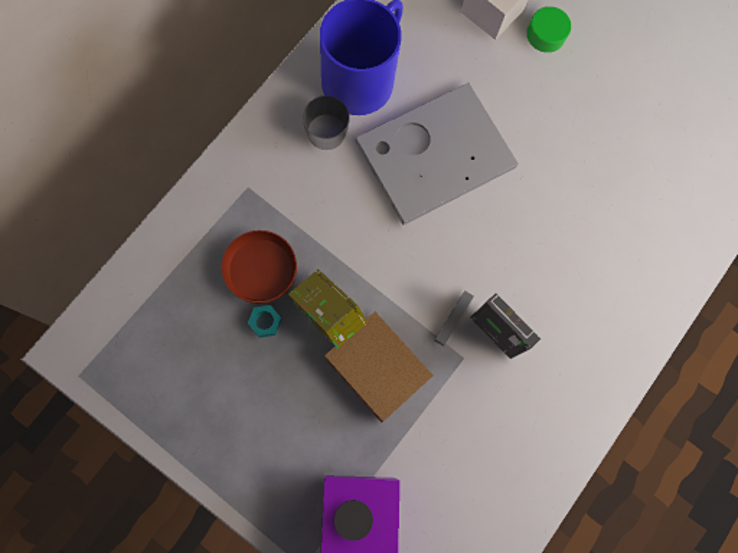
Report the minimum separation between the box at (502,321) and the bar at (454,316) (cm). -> 0.9 centimeters
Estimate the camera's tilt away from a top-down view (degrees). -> 13 degrees
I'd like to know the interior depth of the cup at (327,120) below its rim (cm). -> 4.1 centimeters
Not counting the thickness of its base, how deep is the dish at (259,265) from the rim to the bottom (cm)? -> 1.8 centimeters
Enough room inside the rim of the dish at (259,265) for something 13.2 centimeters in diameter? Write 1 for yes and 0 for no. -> 0
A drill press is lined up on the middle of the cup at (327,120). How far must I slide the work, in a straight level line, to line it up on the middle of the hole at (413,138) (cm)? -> 10.4 centimeters
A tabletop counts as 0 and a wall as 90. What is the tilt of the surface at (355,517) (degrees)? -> 0 degrees
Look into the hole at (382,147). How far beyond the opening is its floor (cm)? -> 1.0 centimeters
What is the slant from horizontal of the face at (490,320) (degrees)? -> 90 degrees
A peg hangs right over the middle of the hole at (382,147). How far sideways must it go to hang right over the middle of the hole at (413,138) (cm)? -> 3.8 centimeters
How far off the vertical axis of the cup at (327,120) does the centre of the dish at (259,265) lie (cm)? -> 18.7 centimeters
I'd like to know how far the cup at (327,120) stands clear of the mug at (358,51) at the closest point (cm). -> 0.5 centimeters
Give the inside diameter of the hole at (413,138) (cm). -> 4.2 centimeters
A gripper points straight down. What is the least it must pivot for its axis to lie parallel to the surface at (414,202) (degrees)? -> 90 degrees
